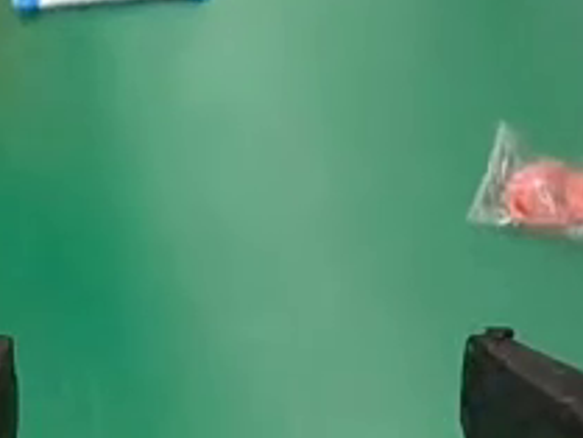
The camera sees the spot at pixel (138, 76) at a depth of 39.0 centimeters.
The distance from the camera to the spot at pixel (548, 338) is 31.7 centimeters.
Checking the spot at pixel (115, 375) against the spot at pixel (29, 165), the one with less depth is the spot at pixel (115, 375).
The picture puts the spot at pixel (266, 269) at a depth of 33.4 centimeters.
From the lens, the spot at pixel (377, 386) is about 30.9 centimeters away.
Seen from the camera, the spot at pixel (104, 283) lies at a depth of 33.2 centimeters.
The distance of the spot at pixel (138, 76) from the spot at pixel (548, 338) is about 19.7 centimeters.
